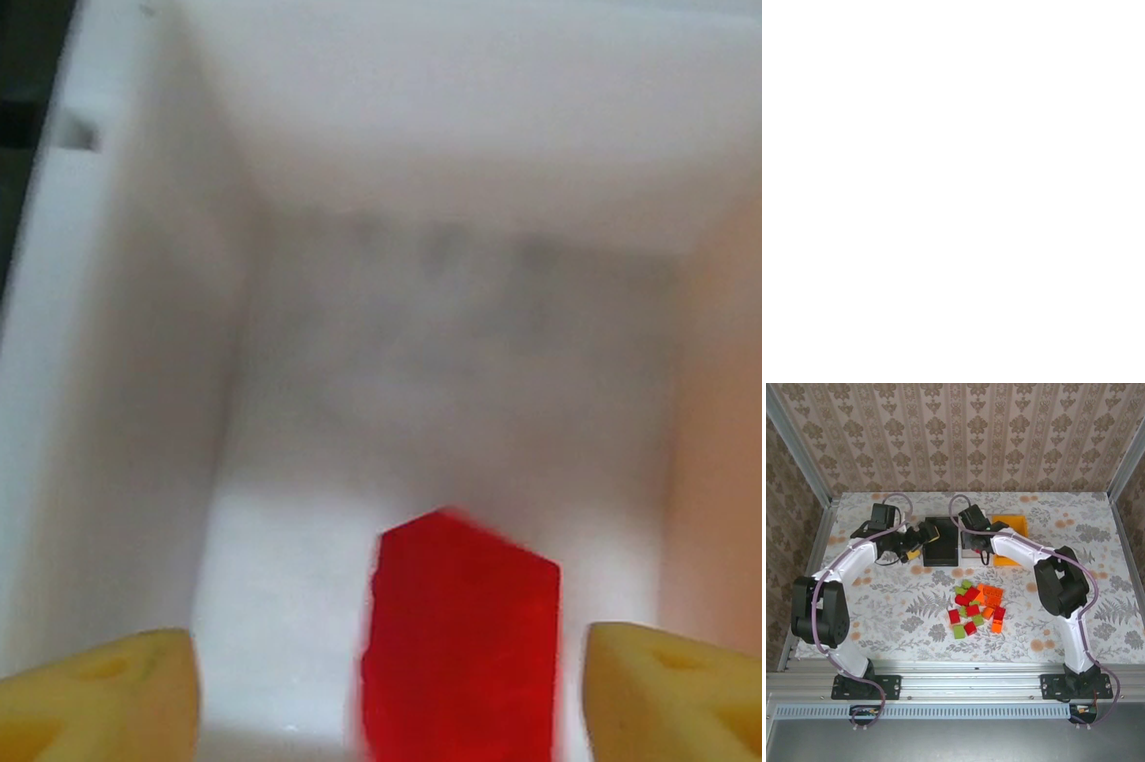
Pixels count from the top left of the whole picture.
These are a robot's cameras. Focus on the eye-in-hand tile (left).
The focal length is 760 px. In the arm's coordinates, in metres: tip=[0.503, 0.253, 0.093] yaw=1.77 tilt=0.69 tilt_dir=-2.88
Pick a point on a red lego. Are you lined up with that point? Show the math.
Red lego: at (459, 667)
Going straight down, the gripper lands at: (400, 637)
Offset right in the picture ≈ 0.009 m
Offset up in the picture ≈ -0.005 m
Picture right, in the arm's axes = (cos(yaw), sin(yaw)) = (cos(1.77), sin(1.77)) = (-0.198, 0.980)
Picture up, in the arm's axes = (-sin(yaw), cos(yaw)) = (-0.980, -0.198)
Move = offset right · picture right + offset up · picture up = 0.009 · (-0.198, 0.980) + (-0.005) · (-0.980, -0.198) = (0.003, 0.010) m
New position = tip + move = (0.503, 0.253) + (0.003, 0.010) = (0.506, 0.263) m
Distance to move = √(0.003² + 0.010²) = 0.010 m
Lined up (within 0.02 m)? 0.010 < 0.02, so yes
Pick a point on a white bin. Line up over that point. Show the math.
White bin: at (533, 122)
Going straight down, the gripper lands at: (400, 637)
Offset right in the picture ≈ 0.025 m
Offset up in the picture ≈ 0.083 m
Picture right, in the arm's axes = (cos(yaw), sin(yaw)) = (cos(1.77), sin(1.77)) = (-0.198, 0.980)
Picture up, in the arm's axes = (-sin(yaw), cos(yaw)) = (-0.980, -0.198)
Move = offset right · picture right + offset up · picture up = 0.025 · (-0.198, 0.980) + 0.083 · (-0.980, -0.198) = (-0.086, 0.008) m
New position = tip + move = (0.503, 0.253) + (-0.086, 0.008) = (0.417, 0.261) m
Distance to move = √((-0.086)² + 0.008²) = 0.086 m
Lined up before moving (within 0.02 m)? 0.086 ≥ 0.02, so no
